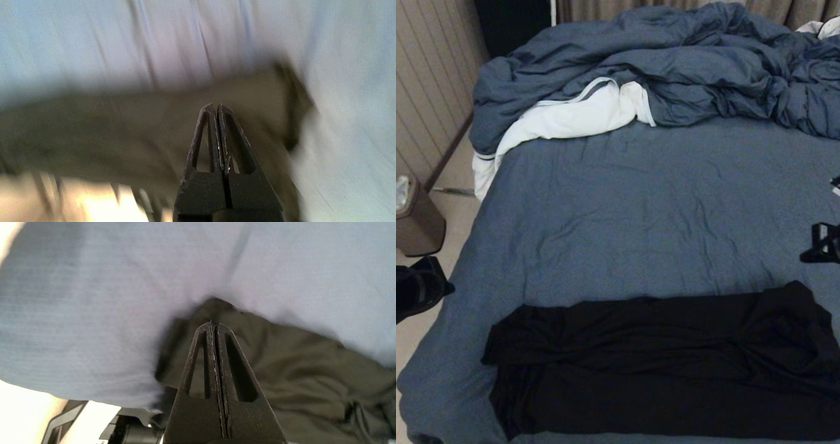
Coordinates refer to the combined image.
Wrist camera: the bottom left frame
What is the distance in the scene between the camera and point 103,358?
0.846ft

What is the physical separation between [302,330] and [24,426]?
3.092 feet

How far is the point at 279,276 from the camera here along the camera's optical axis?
283 millimetres

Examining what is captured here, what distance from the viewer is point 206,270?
0.851 ft

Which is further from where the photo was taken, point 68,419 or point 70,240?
point 68,419

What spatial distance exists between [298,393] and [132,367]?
251 mm

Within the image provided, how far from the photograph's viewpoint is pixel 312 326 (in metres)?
0.340

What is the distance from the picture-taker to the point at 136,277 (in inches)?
9.30

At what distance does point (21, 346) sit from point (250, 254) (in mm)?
273

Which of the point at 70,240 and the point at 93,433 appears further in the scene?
the point at 93,433

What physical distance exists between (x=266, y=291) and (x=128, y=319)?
17.1 centimetres

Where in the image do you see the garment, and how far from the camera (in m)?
(301,376), 0.337 m

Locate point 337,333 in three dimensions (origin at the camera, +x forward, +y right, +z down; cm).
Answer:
(36.5, 22.4, 0.1)

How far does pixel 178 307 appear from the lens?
26.4cm

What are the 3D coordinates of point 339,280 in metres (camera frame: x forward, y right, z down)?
(0.329, 0.203, -0.075)

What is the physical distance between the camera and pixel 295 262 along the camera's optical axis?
0.930ft

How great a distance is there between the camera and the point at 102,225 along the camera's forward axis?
0.211 meters
